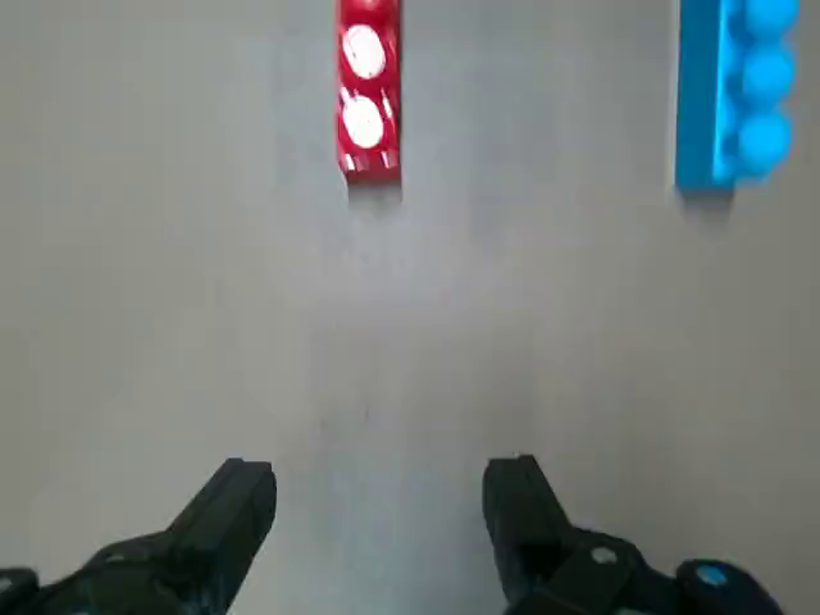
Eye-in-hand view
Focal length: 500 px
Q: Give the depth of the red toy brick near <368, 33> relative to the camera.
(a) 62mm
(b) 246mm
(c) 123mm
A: (b) 246mm
